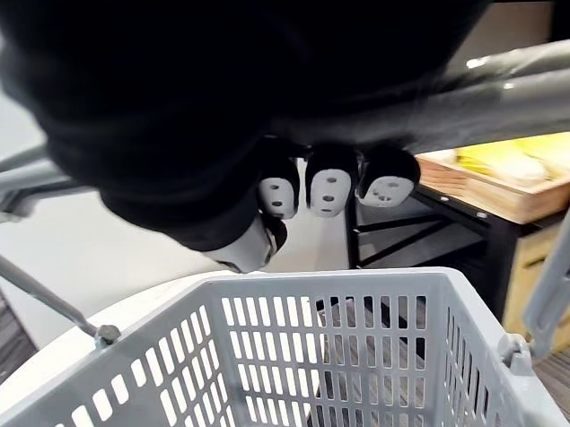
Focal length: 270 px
The nearer to the camera, of pixel (525,378) and pixel (153,208), is pixel (153,208).
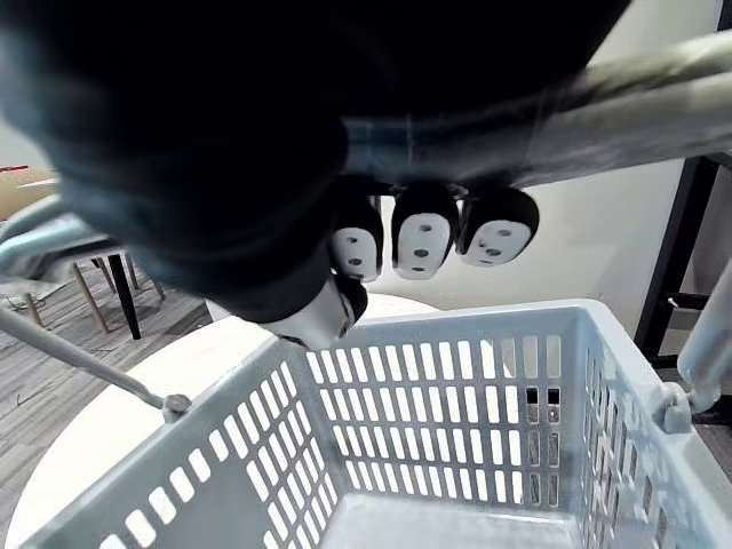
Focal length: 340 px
The nearer to the camera, of pixel (327,260) and pixel (567,415), is pixel (327,260).
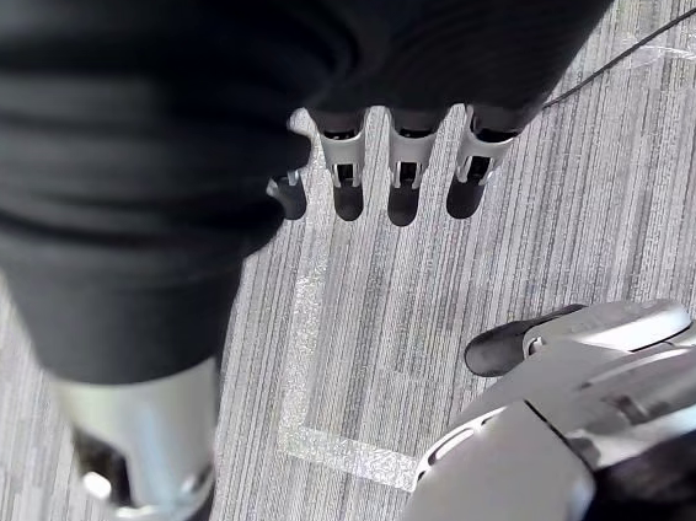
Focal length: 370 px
The nearer to the camera, of pixel (594,401) and pixel (314,365), is pixel (594,401).
